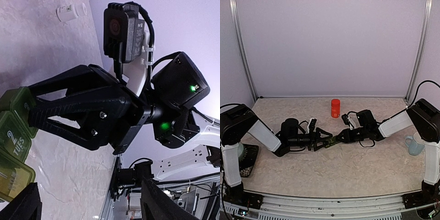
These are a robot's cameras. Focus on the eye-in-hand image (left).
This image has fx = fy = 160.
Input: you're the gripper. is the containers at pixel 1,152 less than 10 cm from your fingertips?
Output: Yes.
